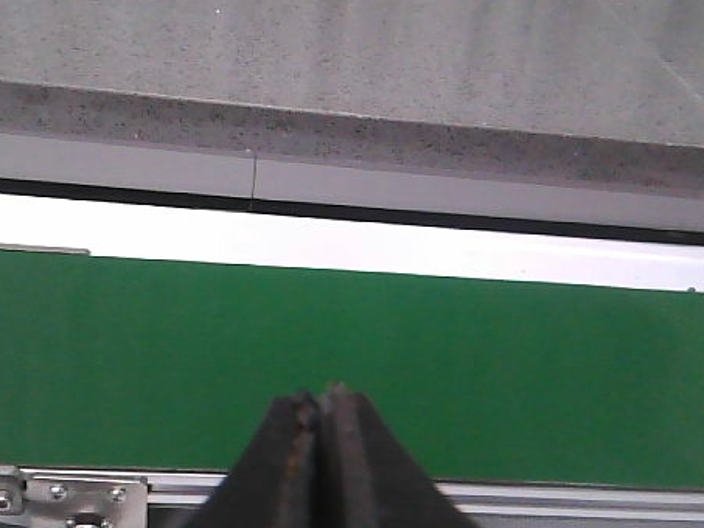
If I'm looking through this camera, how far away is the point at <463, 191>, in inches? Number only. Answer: 24.5
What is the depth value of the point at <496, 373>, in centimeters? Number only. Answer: 40.2
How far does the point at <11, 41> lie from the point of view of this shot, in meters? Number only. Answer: 0.584
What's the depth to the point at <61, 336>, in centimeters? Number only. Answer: 37.9
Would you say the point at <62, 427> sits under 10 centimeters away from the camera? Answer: No
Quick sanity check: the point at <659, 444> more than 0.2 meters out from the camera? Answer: Yes
